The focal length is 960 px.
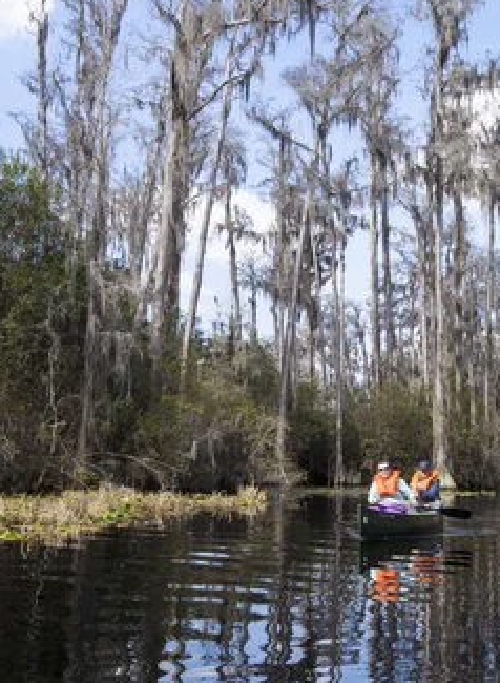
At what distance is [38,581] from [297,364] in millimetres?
31476

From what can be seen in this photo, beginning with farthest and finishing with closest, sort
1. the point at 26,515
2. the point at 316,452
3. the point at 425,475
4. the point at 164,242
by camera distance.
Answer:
1. the point at 316,452
2. the point at 164,242
3. the point at 425,475
4. the point at 26,515

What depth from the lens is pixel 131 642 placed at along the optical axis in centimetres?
673

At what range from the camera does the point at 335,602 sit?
9.04m

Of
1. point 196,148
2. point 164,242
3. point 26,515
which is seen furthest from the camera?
point 196,148

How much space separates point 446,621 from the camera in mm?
8299

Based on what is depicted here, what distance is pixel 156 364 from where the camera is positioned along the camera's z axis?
875 inches

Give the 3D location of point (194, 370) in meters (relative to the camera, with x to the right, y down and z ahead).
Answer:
(-1.41, 0.72, 24.32)

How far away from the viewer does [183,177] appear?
23.4 m

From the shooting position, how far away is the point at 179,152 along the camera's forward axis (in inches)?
899

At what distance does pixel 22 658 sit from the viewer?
611 cm

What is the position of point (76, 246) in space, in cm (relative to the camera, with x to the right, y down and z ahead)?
(-369, -201, 2020)

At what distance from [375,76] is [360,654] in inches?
1086

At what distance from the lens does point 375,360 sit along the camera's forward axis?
36790mm

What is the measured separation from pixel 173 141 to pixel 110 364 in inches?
222

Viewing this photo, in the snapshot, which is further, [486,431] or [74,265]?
[486,431]

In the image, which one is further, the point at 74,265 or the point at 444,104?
the point at 444,104

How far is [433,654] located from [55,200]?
52.1 feet

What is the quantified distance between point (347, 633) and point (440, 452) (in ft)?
82.2

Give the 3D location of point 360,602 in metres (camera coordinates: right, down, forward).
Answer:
(1.01, 2.38, 9.16)

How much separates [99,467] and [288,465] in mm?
8290

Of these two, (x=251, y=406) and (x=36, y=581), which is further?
(x=251, y=406)

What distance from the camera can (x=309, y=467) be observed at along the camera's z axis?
35.2 metres
